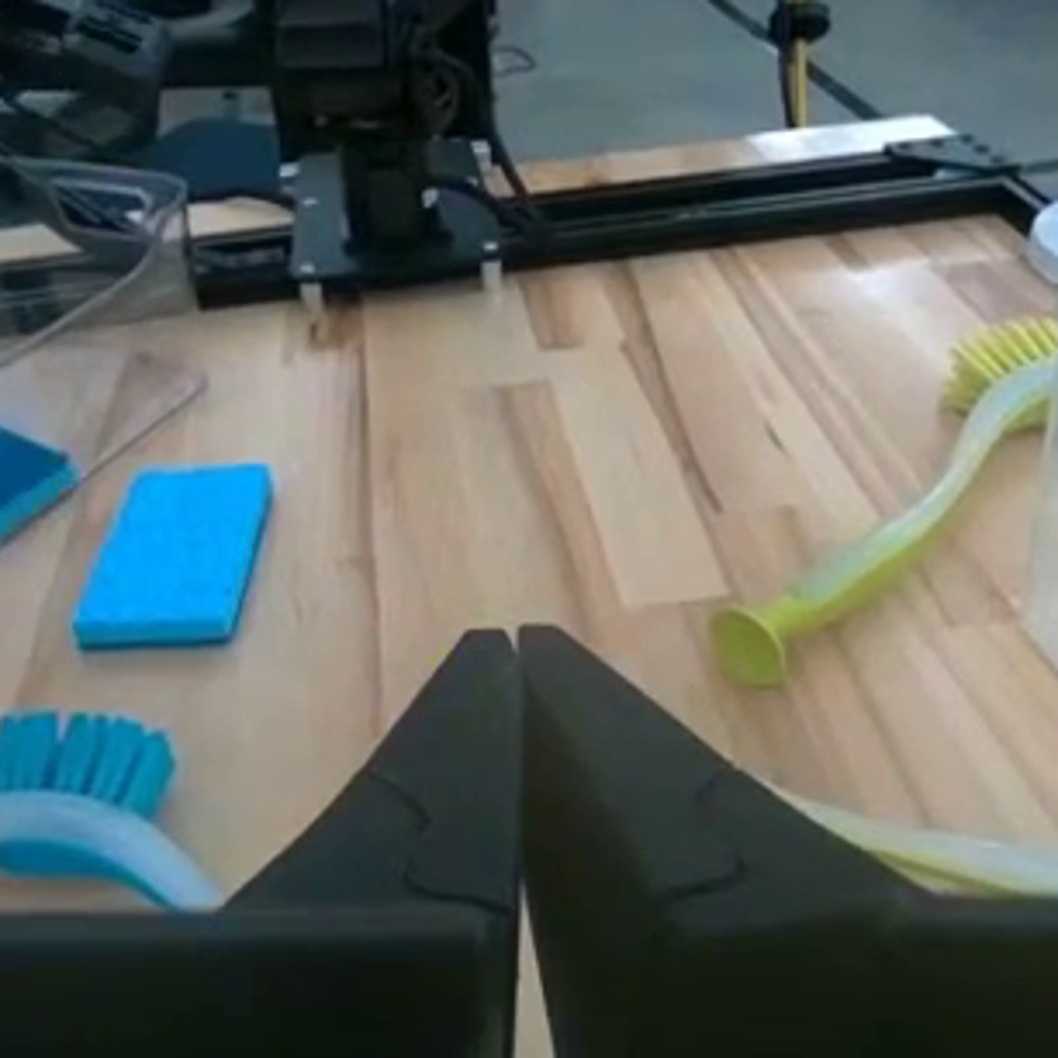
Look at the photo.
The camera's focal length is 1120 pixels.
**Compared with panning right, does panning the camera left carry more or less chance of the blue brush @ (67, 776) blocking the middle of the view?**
more

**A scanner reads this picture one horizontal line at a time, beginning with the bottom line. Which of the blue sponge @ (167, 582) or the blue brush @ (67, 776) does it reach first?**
the blue brush

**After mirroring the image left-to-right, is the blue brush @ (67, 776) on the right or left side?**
right

